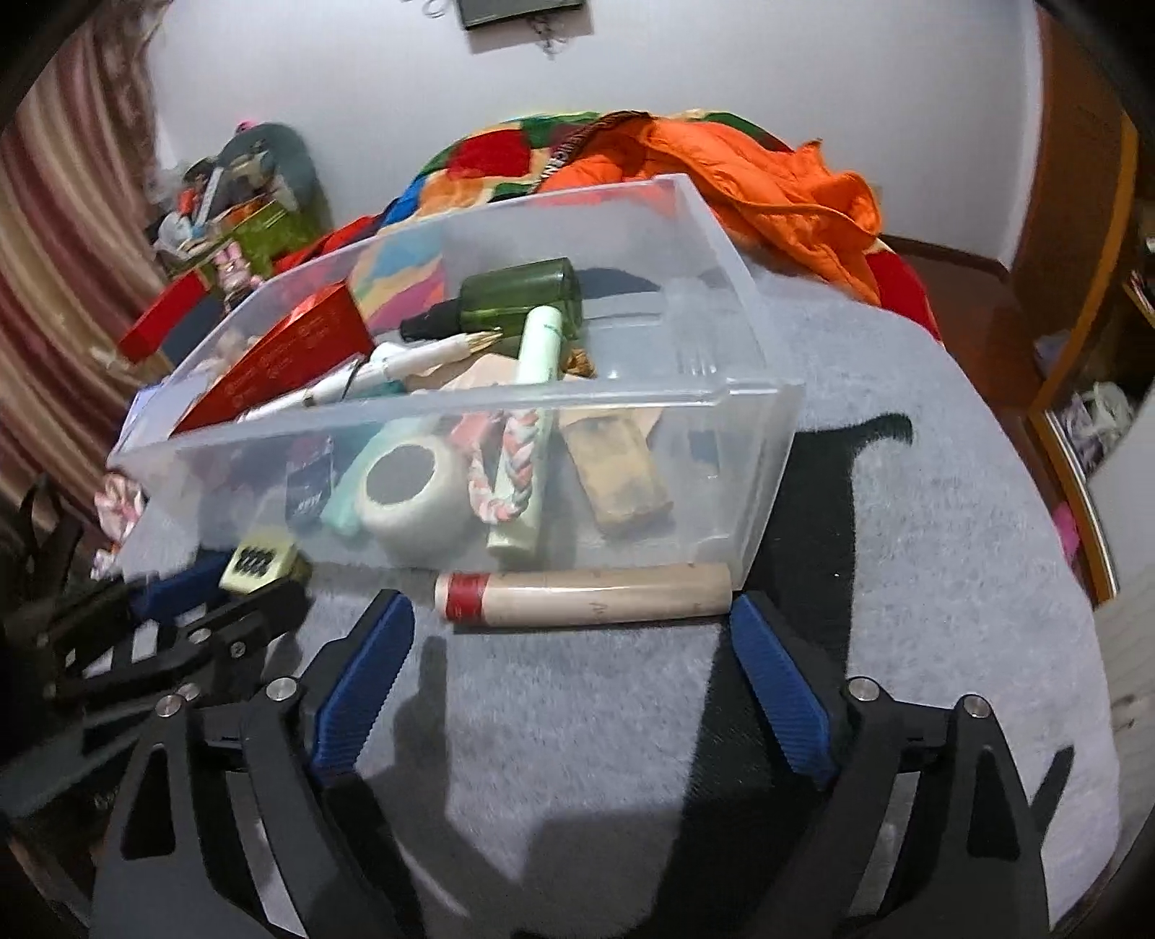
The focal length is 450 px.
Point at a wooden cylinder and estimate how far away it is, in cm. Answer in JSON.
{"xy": [593, 594], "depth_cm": 11.5}
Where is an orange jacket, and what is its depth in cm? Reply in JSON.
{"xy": [780, 181], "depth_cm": 34.1}
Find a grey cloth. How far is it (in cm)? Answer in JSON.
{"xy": [939, 542], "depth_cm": 11.2}
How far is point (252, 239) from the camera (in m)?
1.11
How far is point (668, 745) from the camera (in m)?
0.10
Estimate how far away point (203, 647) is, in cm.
8.6
